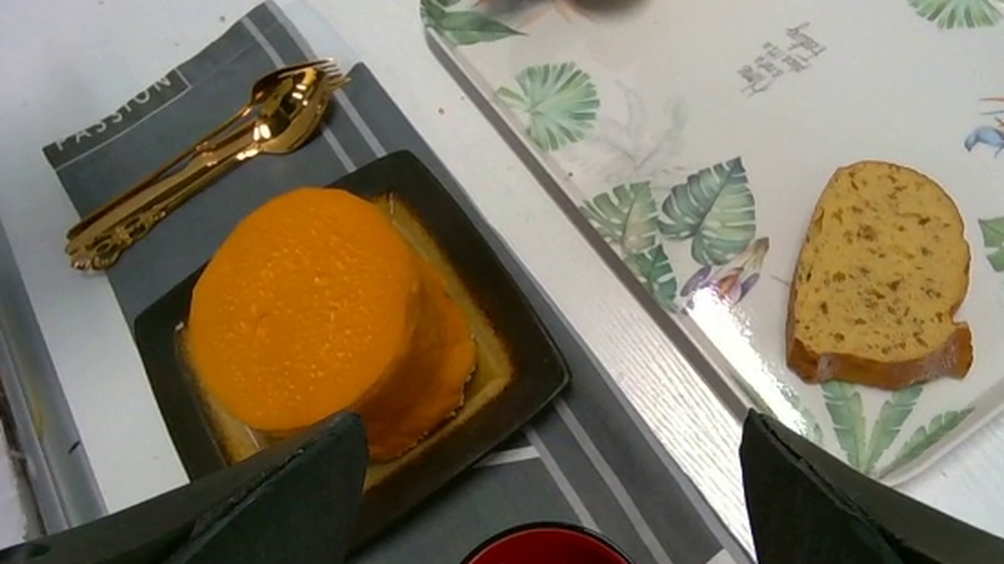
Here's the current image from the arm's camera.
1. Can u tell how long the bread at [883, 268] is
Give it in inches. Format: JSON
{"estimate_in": 4.7}
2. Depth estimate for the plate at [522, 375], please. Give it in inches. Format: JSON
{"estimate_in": 14.4}
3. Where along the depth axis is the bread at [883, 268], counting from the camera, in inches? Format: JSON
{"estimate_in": 13.8}
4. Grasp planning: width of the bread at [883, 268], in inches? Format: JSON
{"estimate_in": 3.2}
